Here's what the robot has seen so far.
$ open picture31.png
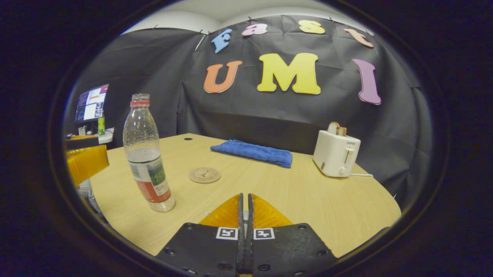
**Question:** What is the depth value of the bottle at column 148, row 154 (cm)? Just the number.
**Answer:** 12.5

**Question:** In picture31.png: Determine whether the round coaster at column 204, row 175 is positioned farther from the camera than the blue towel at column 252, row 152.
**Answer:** No

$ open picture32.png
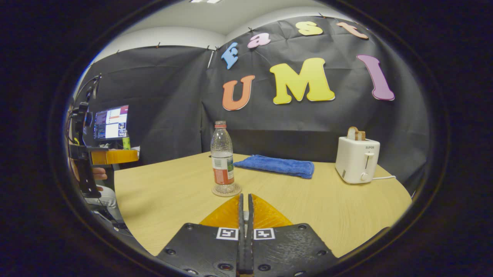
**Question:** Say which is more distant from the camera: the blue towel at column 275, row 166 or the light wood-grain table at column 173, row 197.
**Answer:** blue towel

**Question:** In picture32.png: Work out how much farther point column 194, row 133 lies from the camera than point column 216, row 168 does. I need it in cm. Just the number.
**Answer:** 72.0

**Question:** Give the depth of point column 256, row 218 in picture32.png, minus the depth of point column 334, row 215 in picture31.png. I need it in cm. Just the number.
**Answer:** -7.9

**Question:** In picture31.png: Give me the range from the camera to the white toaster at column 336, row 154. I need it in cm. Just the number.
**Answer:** 31.9

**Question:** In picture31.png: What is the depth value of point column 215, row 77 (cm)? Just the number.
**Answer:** 73.0

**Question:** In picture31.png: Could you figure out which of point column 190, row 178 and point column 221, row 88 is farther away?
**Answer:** point column 221, row 88

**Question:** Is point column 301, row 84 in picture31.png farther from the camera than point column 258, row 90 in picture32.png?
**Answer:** No

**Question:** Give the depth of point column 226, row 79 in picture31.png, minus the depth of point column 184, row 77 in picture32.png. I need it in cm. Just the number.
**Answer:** -23.8

